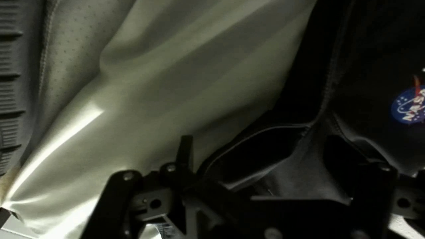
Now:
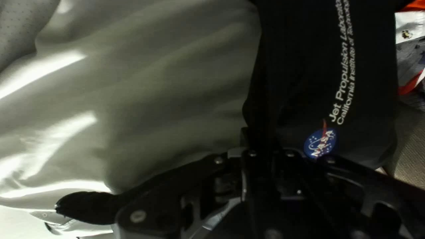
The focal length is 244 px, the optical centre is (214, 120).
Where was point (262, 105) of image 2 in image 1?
moved
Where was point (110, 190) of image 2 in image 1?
hidden
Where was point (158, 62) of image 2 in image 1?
[253, 56]
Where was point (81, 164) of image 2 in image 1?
hidden
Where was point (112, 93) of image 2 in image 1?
[198, 106]
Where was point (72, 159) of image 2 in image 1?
hidden
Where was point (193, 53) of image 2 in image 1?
[297, 33]
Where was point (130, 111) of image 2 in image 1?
[220, 123]
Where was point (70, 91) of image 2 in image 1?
[148, 115]
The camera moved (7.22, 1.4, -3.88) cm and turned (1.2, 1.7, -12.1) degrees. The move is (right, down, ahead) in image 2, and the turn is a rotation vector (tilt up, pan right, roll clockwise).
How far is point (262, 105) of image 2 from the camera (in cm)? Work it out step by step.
Same point in image 1: it moved, so can't triangulate
Estimated depth ≈ 14.4 cm
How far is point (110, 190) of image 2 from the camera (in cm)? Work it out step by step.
Same point in image 1: hidden, so can't triangulate
Estimated depth ≈ 24.9 cm
